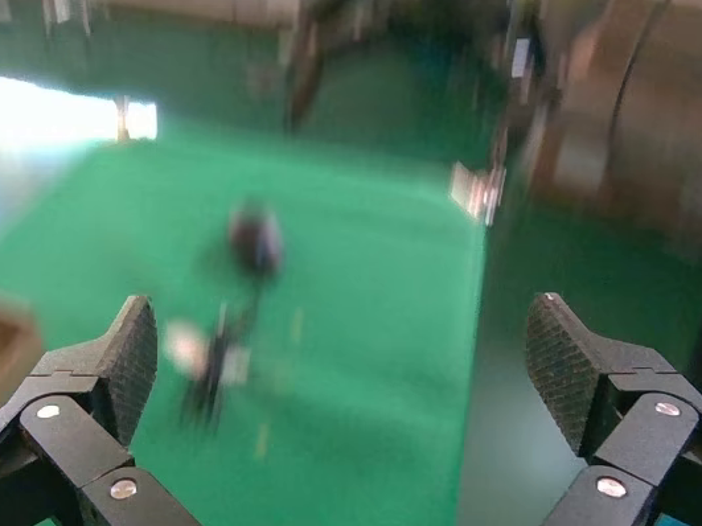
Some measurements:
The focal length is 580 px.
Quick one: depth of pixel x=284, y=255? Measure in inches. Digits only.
26.5
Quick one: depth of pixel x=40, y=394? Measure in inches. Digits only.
4.2
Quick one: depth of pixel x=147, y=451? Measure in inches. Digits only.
18.8
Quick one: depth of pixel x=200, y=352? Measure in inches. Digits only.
22.1
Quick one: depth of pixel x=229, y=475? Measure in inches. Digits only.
18.6
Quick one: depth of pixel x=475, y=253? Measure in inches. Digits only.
28.2
